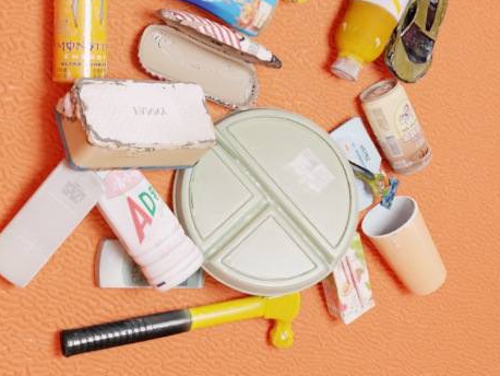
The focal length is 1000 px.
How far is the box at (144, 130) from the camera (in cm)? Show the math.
Edge pixels: (57, 123), (212, 123)
Actual span: about 17.0 cm
Span in the image = 212 - 57 = 155 px
Depth = focal length * actual span / span in the image = 1000 * 17.0 / 155 = 109.7 cm
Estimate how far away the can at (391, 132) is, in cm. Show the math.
Edge pixels: (376, 82), (415, 172)
Actual span: about 12.6 cm
Span in the image = sqrt((415 - 376)^2 + (172 - 82)^2) = 98 px
Depth = focal length * actual span / span in the image = 1000 * 12.6 / 98 = 128.6 cm
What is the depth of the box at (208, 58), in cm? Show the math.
Edge pixels: (140, 35), (258, 85)
Actual span: about 14.6 cm
Span in the image = sqrt((258 - 140)^2 + (85 - 35)^2) = 128 px
Depth = focal length * actual span / span in the image = 1000 * 14.6 / 128 = 114.1 cm
